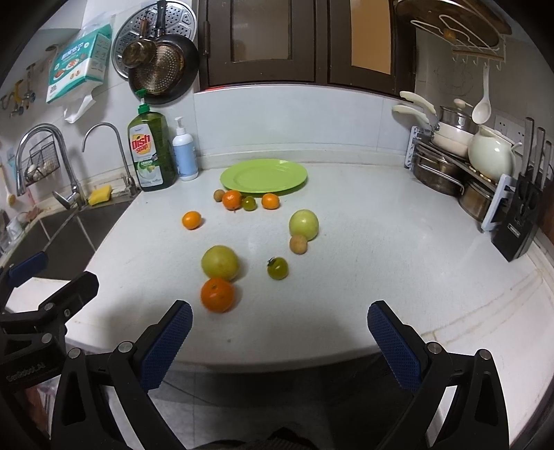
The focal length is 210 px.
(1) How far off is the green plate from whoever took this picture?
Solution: 56.3 cm
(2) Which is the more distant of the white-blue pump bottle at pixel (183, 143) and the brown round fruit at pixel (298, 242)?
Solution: the white-blue pump bottle
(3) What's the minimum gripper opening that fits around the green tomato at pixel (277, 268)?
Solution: 2.8 cm
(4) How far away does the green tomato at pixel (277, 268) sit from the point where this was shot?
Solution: 28.1 cm
